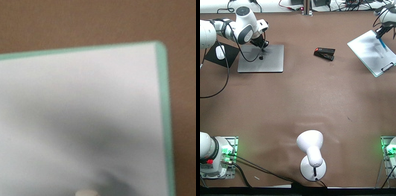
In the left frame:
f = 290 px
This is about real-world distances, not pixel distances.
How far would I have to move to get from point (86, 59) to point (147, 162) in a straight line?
approximately 3.8 in
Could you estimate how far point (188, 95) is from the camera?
approximately 9.1 in
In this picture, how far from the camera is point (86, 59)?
approximately 9.2 in
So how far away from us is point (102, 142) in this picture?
approximately 9.2 in
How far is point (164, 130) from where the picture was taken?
approximately 9.1 in
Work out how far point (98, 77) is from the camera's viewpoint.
approximately 9.2 in
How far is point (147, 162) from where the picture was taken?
approximately 9.1 in
